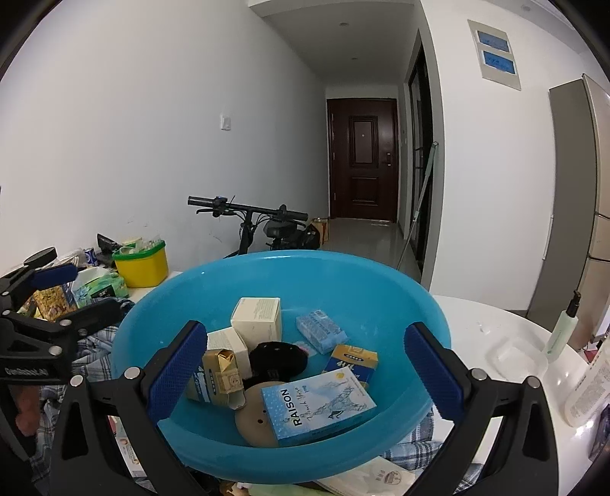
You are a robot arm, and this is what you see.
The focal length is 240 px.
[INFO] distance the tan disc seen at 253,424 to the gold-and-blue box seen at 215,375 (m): 0.057
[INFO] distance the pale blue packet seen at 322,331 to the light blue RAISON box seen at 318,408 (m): 0.136
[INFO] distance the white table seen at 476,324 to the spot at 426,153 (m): 2.274
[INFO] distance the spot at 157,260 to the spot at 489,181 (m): 1.613
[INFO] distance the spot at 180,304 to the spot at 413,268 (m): 2.378
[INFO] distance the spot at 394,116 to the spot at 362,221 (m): 1.961
